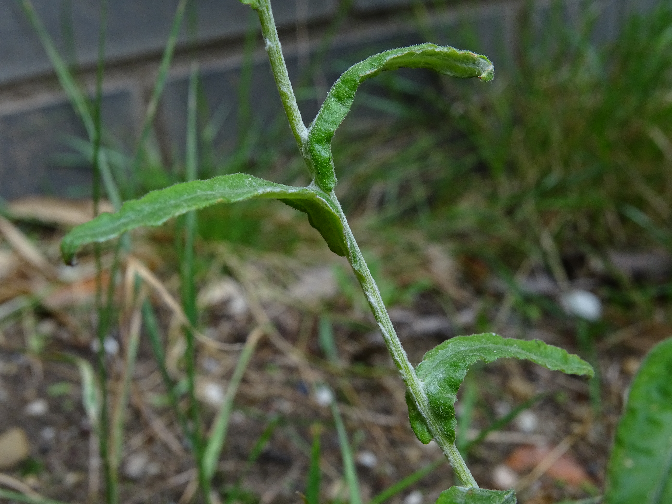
Q1. To grasp the white pebble at (582,304), what opening width is needed?
A1. 0.9 cm

Q2. what is distance of the white pebble at (582,304) to the camera
Options: 14.4 cm | 31.4 cm
A2. 31.4 cm

Q3. Estimate the actual length of the white pebble at (582,304).
Options: 1.4 cm | 2.8 cm | 5.7 cm | 11.6 cm
A3. 1.4 cm

